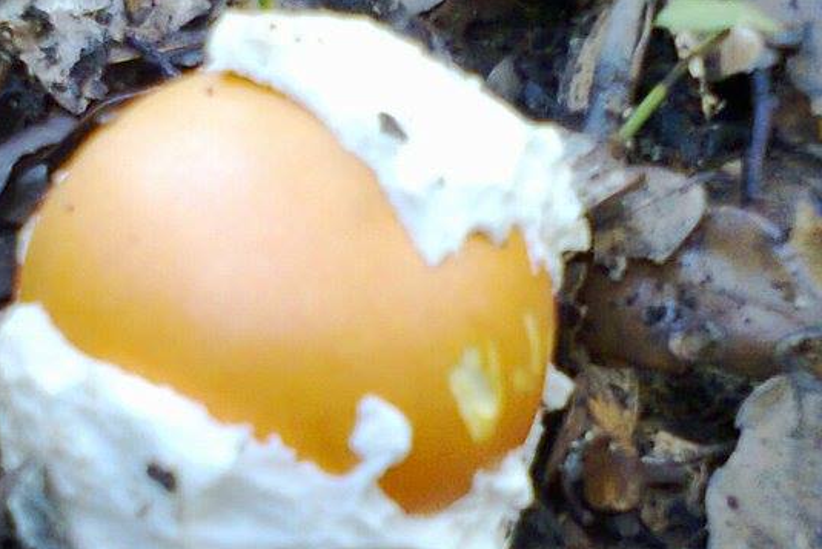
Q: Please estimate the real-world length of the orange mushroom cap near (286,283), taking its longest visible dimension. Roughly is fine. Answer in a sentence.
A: I'd put the orange mushroom cap near (286,283) at 49 mm.
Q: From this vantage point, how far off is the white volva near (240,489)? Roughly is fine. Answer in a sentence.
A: The white volva near (240,489) sits about 179 mm away.
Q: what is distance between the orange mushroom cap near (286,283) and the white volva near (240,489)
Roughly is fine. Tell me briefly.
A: approx 19 mm
